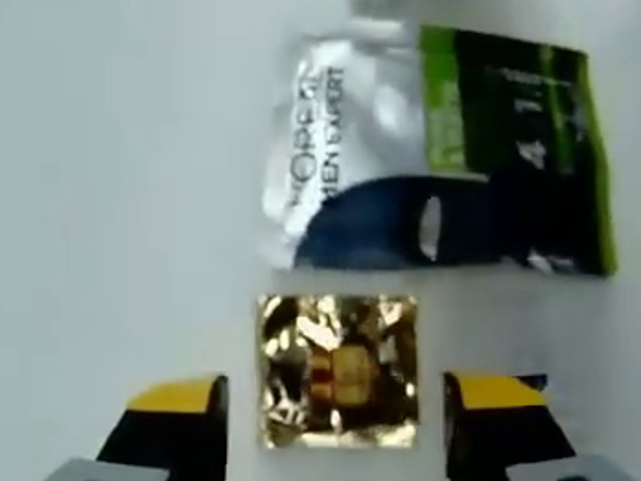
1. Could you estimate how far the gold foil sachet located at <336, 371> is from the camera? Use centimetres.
It's roughly 14.7 centimetres from the lens.
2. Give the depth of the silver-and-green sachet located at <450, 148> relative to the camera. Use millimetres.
I'd say 153 millimetres.
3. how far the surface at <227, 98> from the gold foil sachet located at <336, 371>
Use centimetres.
approx 12.5 centimetres
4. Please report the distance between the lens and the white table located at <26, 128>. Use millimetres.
169 millimetres from the camera.
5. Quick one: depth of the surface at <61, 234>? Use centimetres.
Roughly 16.0 centimetres from the viewpoint.
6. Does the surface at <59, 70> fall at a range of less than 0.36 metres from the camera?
yes
